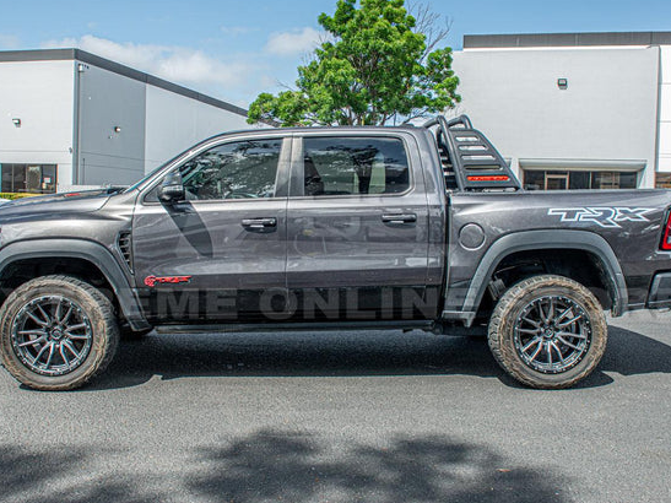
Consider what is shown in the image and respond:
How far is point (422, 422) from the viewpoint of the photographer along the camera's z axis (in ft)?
14.5

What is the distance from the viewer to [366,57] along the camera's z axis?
25.1 meters

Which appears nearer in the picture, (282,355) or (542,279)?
(542,279)

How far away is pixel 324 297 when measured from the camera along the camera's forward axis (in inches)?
202

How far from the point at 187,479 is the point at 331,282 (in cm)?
196

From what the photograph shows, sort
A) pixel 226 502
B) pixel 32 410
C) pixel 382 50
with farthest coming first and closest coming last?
pixel 382 50
pixel 32 410
pixel 226 502

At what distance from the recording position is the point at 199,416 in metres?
4.52

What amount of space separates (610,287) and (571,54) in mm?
26518

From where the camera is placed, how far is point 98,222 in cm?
499

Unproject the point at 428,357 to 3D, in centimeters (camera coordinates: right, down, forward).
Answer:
(84, 95, 621)

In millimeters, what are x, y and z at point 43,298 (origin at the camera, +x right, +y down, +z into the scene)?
(-2126, 344, 4991)

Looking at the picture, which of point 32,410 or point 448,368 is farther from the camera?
point 448,368

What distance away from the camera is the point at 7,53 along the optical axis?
33161 millimetres

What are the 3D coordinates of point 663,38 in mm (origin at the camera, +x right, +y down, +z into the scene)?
(13963, -9074, 29604)

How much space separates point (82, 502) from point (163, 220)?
2.29 meters

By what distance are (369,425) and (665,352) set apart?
3.50m

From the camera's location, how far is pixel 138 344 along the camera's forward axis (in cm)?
666

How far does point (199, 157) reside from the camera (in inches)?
207

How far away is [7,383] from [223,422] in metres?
1.96

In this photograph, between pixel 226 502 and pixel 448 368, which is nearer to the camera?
pixel 226 502

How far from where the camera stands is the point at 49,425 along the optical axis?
433cm

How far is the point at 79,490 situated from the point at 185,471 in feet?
1.74

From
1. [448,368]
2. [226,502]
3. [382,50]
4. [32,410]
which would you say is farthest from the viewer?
[382,50]
